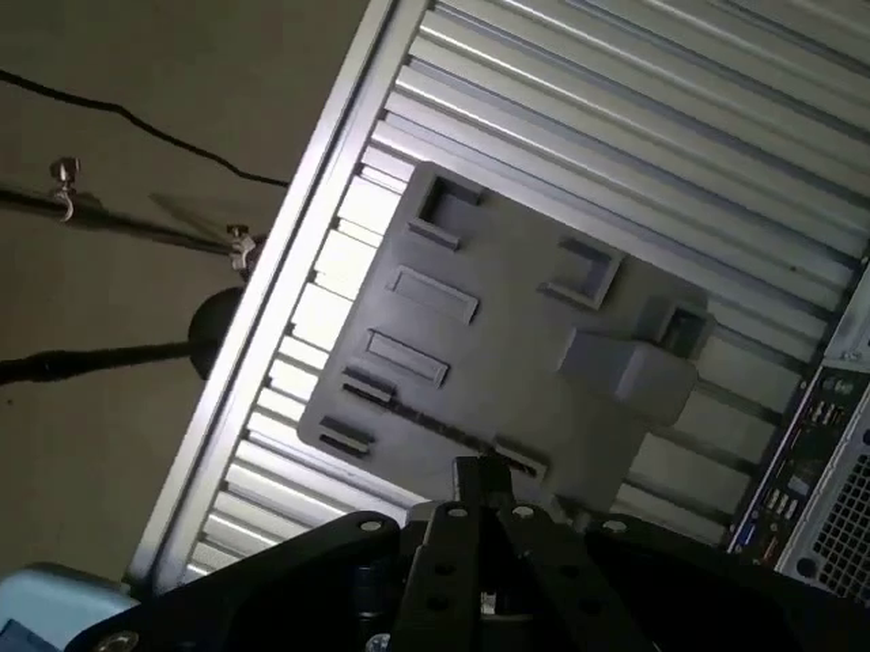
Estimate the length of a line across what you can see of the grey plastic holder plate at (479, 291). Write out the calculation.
True span: about 21.5 cm
Edges: (358, 298), (646, 430)
Span in the image = sqrt((646 - 358)^2 + (430 - 298)^2) = 317 px
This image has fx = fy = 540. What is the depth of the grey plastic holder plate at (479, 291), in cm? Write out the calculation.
Distance from the camera = focal length * true span / span in the image = 540 * 21.5 / 317 = 36.6 cm
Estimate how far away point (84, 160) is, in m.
1.156
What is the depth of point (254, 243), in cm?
87.2
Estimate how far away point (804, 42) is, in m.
0.352
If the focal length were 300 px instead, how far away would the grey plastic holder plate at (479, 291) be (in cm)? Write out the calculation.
Distance from the camera = focal length * true span / span in the image = 300 * 21.5 / 317 = 20.3 cm
